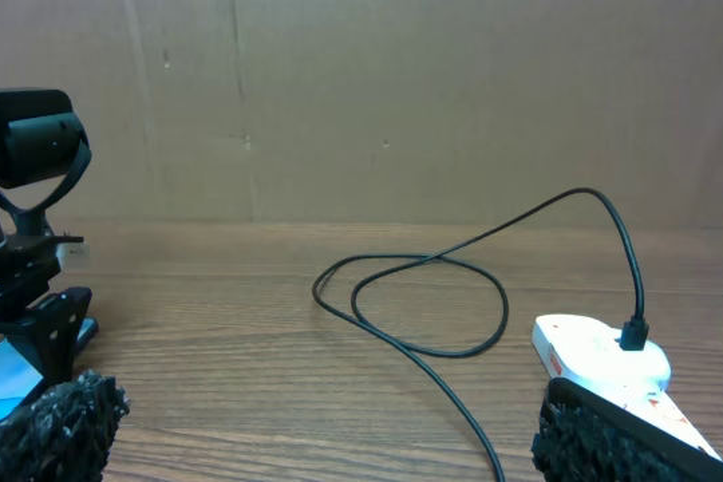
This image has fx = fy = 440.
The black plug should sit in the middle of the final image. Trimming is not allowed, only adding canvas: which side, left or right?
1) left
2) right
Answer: 2)
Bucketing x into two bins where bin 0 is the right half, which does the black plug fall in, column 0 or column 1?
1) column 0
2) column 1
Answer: 1)
